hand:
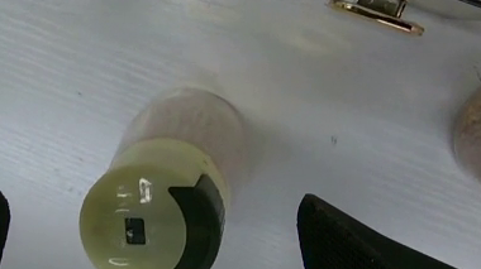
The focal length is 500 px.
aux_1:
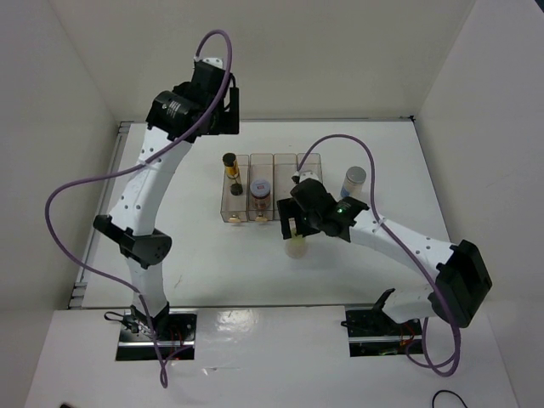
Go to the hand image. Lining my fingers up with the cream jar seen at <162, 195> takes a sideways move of 0.3 centimetres right.
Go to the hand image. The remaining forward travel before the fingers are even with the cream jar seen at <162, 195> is 0.6 centimetres.
